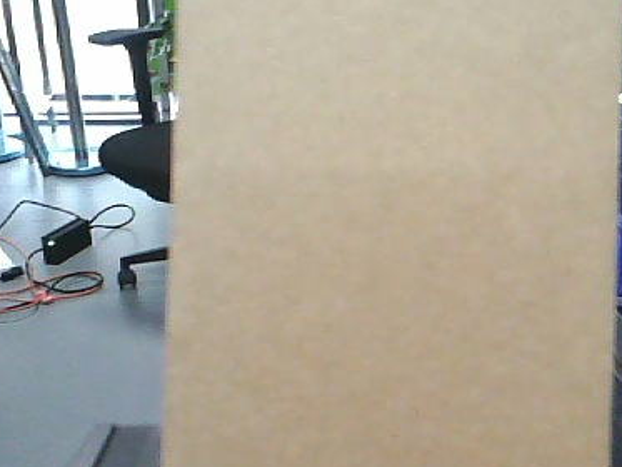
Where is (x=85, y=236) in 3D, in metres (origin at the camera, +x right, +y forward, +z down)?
(-0.699, 2.658, 0.008)

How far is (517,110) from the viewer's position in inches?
3.23

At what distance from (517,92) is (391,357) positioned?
2.9 cm

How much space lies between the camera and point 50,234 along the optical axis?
8.391 feet

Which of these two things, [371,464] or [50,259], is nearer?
[371,464]

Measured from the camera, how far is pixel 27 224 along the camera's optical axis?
9.361ft

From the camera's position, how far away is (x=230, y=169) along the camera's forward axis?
0.084 metres

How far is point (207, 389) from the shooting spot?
0.274ft

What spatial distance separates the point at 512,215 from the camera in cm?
8.2

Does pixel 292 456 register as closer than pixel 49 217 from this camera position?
Yes

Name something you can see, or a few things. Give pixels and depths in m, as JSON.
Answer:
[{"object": "plain tan cardboard box", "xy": [391, 261], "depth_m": 0.083}]

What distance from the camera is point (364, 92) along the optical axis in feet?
0.272

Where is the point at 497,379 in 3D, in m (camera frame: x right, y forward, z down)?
(0.019, 0.081, 0.015)

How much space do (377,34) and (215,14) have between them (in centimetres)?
1.6

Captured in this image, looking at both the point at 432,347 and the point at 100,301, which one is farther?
the point at 100,301

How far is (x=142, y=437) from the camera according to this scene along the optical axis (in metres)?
0.100

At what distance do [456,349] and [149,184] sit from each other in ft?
6.622
